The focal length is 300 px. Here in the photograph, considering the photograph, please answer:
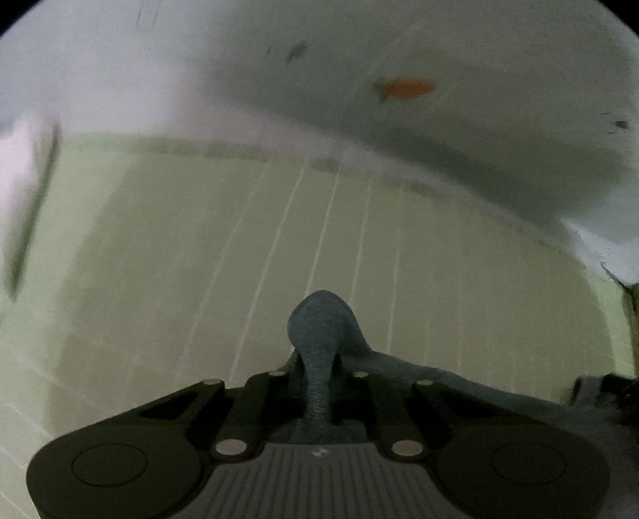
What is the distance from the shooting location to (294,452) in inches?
2.29

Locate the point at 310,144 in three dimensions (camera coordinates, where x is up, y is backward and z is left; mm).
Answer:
(162, -313, 16)

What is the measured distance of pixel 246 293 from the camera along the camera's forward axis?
0.23m

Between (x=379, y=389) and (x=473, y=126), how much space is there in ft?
1.11

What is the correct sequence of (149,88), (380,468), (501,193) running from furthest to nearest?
(501,193) > (149,88) > (380,468)

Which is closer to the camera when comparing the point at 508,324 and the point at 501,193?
the point at 508,324

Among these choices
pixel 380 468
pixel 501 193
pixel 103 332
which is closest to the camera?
pixel 380 468

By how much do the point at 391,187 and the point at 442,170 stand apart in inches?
3.31

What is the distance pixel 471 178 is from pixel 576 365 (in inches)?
11.38

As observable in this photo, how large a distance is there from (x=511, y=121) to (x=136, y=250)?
0.43 m

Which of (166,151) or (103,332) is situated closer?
(103,332)

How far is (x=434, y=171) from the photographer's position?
13.26 inches

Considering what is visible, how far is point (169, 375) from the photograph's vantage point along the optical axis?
7.23 inches

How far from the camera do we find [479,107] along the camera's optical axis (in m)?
0.26

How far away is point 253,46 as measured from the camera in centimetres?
22.6

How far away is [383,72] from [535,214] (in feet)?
1.04

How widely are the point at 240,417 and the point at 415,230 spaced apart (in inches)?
10.76

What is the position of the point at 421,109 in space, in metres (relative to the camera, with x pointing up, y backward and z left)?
(0.197, -0.276, -0.107)

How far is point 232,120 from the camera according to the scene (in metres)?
0.29

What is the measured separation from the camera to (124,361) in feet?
0.58

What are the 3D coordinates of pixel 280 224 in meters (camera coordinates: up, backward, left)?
(0.056, -0.262, 0.040)

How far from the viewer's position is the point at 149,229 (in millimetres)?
228
